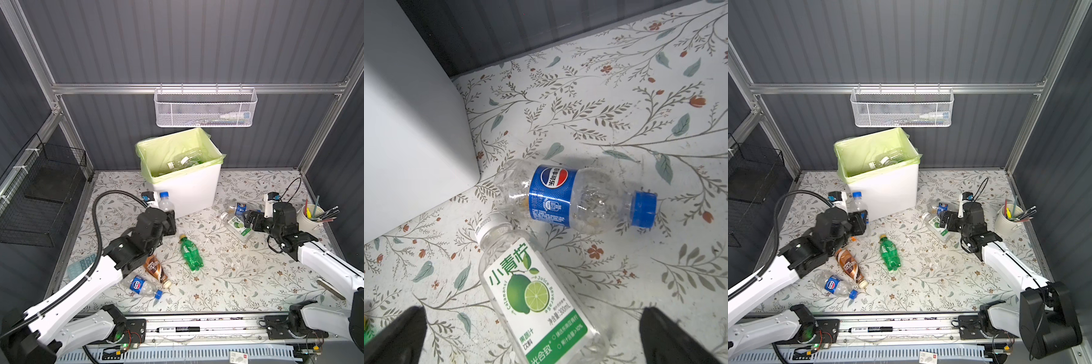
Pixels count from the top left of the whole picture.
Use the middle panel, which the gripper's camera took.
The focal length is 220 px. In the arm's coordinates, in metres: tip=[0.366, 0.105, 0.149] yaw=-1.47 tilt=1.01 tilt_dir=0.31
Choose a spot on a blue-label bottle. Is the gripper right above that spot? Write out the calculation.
Blue-label bottle: pixel (573, 199)
Spot straight below the gripper: (571, 321)
Gap right in the image: about 0.014 m
Gap up in the image: about 0.089 m
Image right, in the arm's axes = (cos(yaw), sin(yaw)) = (cos(-1.47), sin(-1.47)) = (0.101, -0.995)
Image up, in the arm's axes = (-sin(yaw), cos(yaw)) = (0.995, 0.101)
Move = gap right * image right + gap up * image up = 0.014 * (0.101, -0.995) + 0.089 * (0.995, 0.101) = (0.090, -0.005) m
Target = tip + move = (0.366, 0.105) + (0.090, -0.005) = (0.456, 0.100) m
Distance to move = sqrt(0.090^2 + (-0.005)^2) = 0.090 m
Lined up (within 0.02 m)? 0.090 >= 0.02, so no
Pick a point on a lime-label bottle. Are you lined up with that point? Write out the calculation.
Lime-label bottle: pixel (537, 307)
Spot straight below the gripper: (571, 321)
Gap right in the image: about -0.028 m
Gap up in the image: about 0.010 m
Image right, in the arm's axes = (cos(yaw), sin(yaw)) = (cos(-1.47), sin(-1.47)) = (0.101, -0.995)
Image up, in the arm's axes = (-sin(yaw), cos(yaw)) = (0.995, 0.101)
Move = gap right * image right + gap up * image up = -0.028 * (0.101, -0.995) + 0.010 * (0.995, 0.101) = (0.007, 0.029) m
Target = tip + move = (0.366, 0.105) + (0.007, 0.029) = (0.373, 0.134) m
Distance to move = sqrt(0.007^2 + 0.029^2) = 0.030 m
Lined up (within 0.02 m)? 0.030 >= 0.02, so no
